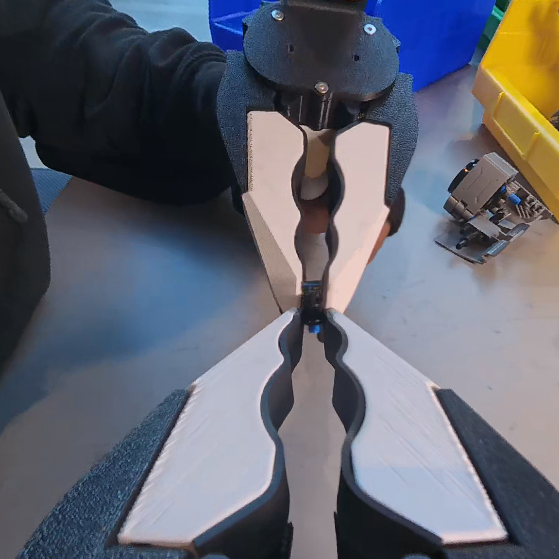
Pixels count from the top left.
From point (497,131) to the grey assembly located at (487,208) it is 5.1 in.
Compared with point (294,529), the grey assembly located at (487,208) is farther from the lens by 6.0 in.
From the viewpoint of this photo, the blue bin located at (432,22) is 17.3 in away.
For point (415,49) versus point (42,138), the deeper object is point (415,49).
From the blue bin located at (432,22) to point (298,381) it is 16.3 in.
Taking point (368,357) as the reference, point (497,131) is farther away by 11.4 in.
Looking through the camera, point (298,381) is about 8.4 in away.
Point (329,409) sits 7.8 in from the camera.
